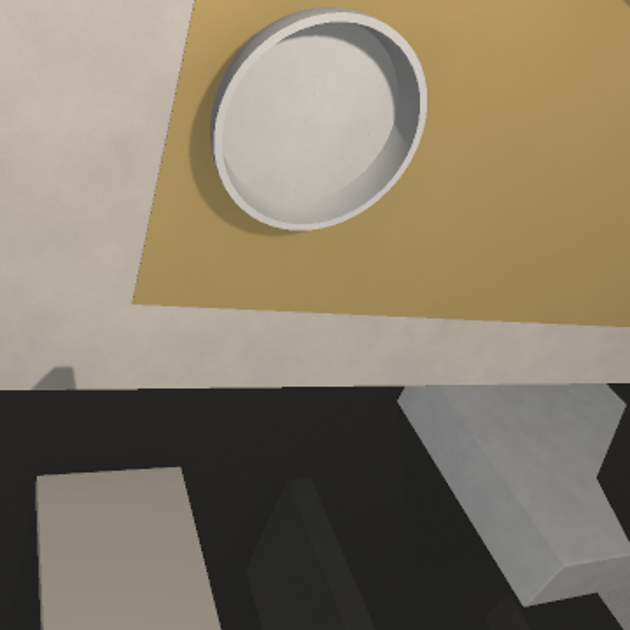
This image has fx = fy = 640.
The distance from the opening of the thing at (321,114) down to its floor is 0.7in.
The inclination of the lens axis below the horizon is 44 degrees.
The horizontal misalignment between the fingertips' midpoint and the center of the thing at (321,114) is 4.2in.
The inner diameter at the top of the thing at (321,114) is 4.1in.
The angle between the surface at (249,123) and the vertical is 90 degrees.
